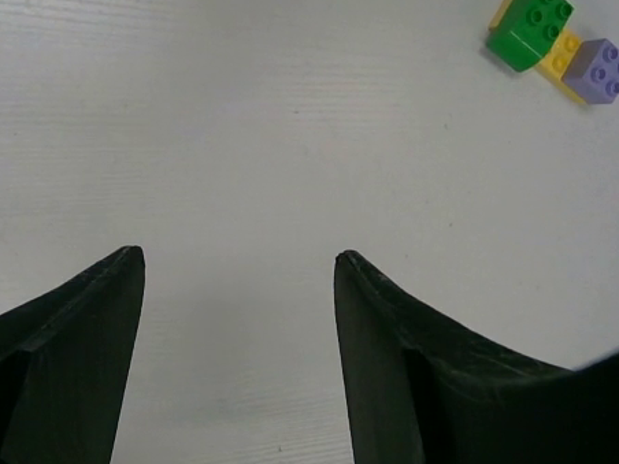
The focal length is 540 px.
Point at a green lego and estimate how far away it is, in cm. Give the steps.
Position in the image: (536, 18)
Edges: (506, 10), (555, 41)
Span in the image = √((555 − 506)² + (41 − 10)²) = 58 px
Actual span ≈ 3.6 cm
Distance from the camera = focal length × actual span / span in the image = 540 × 3.6 / 58 = 33.5 cm
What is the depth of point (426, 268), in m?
0.369
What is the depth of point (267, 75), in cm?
32.3
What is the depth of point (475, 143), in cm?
36.6
